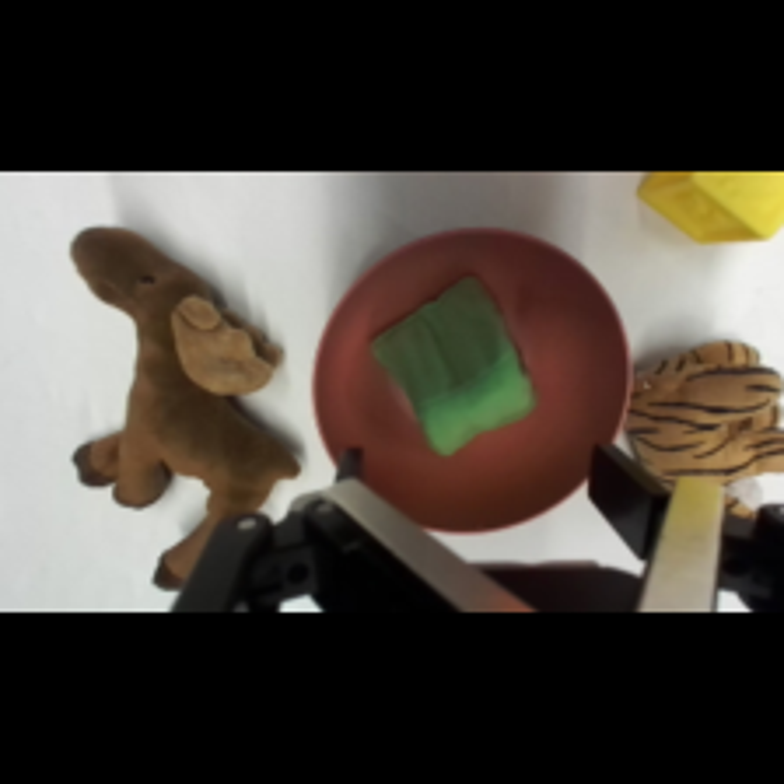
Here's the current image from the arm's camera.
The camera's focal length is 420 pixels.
> How wide is the green triangle, so I know how far to open the claw?
6.6 cm
> How far away from the viewer does the pink bowl sit?
25.0 cm
> What's the z-distance of the green triangle from the camera?
24.1 cm
> How distant is the pink bowl at (579, 334) from the green triangle at (453, 362)?
7.8 cm
